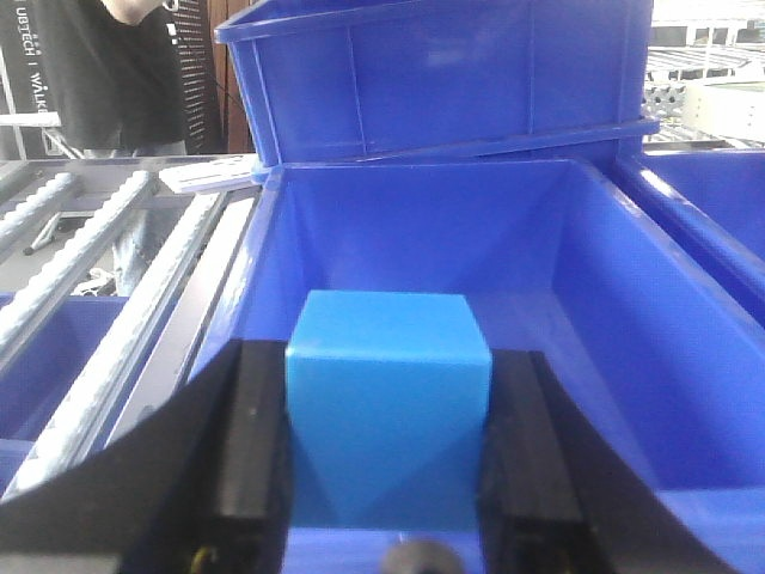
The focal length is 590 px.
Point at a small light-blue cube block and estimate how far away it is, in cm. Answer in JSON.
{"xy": [389, 396], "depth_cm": 9.9}
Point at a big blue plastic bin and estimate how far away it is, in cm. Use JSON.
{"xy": [598, 311], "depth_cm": 58.7}
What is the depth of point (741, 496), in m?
0.272
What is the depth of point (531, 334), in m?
0.647
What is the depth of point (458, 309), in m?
0.117
